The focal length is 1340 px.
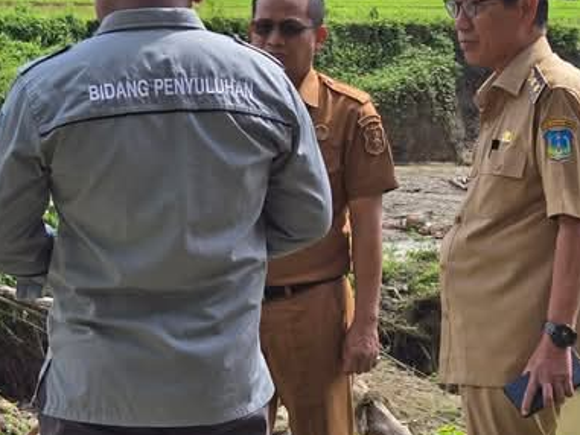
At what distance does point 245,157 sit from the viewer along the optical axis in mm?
2765

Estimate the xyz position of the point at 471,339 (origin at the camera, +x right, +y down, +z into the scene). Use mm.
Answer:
(485, 328, 3577)

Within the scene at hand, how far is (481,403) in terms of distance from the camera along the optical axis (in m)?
3.54

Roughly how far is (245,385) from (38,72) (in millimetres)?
776

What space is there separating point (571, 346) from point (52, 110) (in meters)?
1.48

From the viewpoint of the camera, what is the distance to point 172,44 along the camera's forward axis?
107 inches

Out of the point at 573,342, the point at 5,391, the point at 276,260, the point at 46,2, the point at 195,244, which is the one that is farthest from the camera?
the point at 46,2

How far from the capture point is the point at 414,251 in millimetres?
14178

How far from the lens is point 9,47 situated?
2185 cm

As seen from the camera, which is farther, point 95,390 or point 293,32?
point 293,32

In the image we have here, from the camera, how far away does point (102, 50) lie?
8.82ft

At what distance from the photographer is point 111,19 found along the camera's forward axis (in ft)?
9.04

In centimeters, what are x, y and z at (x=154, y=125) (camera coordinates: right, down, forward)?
(-27, -18, 267)

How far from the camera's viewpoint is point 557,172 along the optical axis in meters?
3.40

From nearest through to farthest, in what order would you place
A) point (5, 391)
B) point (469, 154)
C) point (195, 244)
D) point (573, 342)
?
1. point (195, 244)
2. point (573, 342)
3. point (5, 391)
4. point (469, 154)

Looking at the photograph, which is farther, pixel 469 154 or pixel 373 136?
pixel 469 154

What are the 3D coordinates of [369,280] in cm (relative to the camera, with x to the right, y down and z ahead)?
(24, 19, 411)

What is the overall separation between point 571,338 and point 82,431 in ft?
4.23

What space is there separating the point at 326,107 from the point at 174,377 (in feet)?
5.51

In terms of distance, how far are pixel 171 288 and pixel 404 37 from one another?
78.6ft

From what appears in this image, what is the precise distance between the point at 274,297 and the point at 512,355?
934mm

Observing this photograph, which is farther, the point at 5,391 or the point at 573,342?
the point at 5,391

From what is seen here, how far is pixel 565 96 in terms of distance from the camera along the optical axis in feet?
11.4
